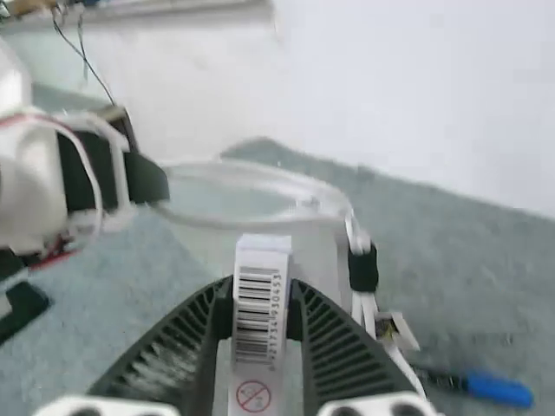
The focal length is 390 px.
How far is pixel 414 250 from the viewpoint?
39.7 centimetres

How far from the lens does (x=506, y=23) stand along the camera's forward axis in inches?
15.38

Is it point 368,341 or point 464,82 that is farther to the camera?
point 464,82

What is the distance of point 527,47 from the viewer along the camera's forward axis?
1.273 feet

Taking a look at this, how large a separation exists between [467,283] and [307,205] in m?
0.211

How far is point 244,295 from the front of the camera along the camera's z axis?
0.118 meters

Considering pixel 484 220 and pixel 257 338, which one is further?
pixel 484 220

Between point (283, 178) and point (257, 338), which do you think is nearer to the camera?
point (257, 338)

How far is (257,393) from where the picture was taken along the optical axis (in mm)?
125

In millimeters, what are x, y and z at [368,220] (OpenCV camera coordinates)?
(96, 14, 445)

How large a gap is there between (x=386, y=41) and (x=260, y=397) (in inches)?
18.53

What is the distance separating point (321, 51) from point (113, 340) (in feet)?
1.496

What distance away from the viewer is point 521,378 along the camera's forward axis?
0.929 feet

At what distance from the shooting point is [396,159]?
1.737 feet

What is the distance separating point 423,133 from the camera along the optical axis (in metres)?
0.499

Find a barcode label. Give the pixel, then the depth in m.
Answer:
(257,325), 0.120 m

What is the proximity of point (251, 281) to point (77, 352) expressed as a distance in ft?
1.160

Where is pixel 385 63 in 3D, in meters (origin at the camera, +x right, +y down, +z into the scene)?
(0.128, -0.185, 0.501)
